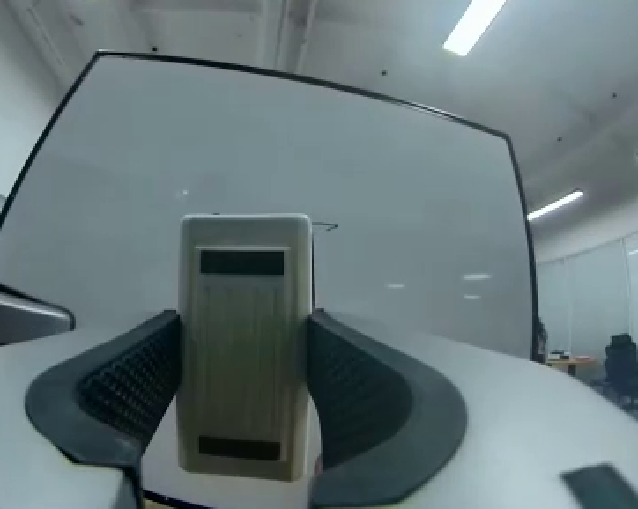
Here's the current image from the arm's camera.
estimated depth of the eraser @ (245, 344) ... 10.1 centimetres
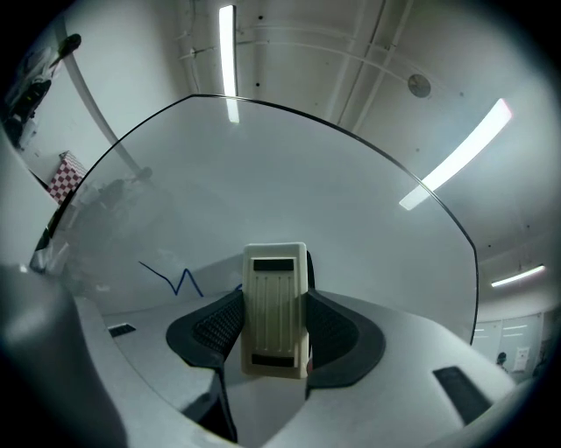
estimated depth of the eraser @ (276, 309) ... 9.0 centimetres
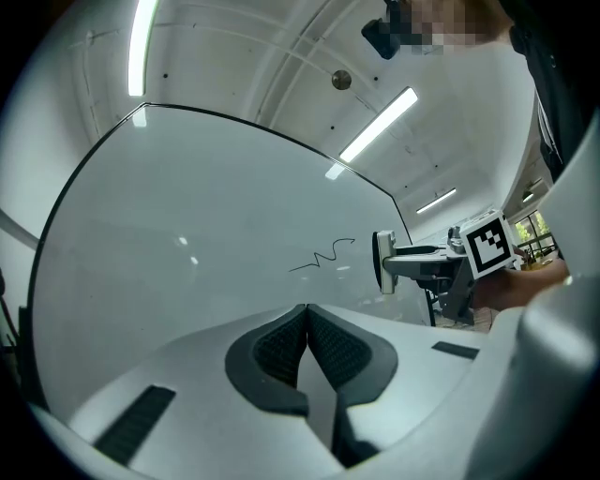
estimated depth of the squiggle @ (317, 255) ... 30.5 centimetres
